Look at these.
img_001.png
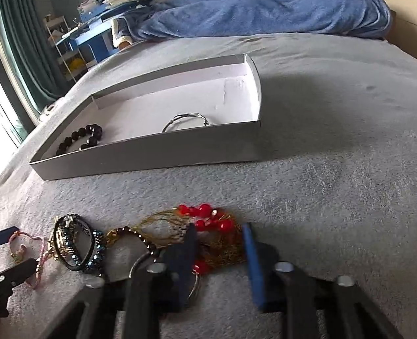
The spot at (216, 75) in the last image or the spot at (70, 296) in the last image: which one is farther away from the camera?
spot at (216, 75) in the last image
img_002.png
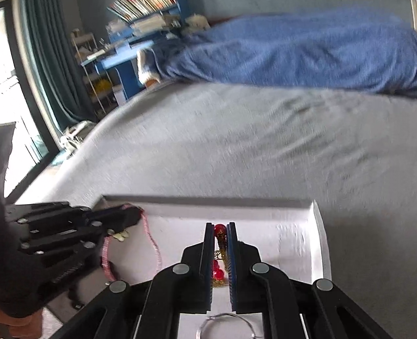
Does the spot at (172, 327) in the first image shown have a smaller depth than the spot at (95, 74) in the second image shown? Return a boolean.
True
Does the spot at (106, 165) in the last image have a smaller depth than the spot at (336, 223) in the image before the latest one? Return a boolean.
False
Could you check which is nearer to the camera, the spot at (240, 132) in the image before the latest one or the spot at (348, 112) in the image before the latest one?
spot at (240, 132) in the image before the latest one
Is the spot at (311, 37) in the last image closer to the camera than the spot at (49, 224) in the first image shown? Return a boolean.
False
